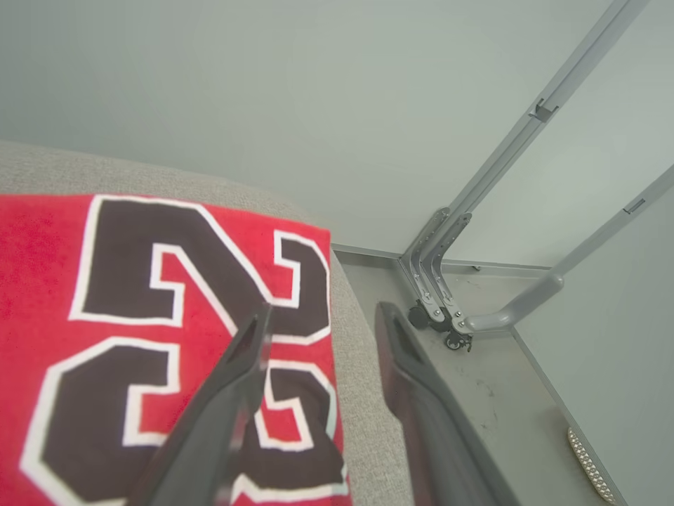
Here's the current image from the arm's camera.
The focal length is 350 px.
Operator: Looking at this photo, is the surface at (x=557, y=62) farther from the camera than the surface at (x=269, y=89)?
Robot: Yep.
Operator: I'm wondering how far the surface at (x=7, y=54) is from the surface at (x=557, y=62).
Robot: 85.5 cm.
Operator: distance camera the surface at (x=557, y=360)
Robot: 70.6 cm.
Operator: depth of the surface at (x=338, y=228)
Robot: 79.8 cm.
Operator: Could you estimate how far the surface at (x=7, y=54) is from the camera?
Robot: 40.9 cm.
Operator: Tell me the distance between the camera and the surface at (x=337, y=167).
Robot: 68.3 cm.
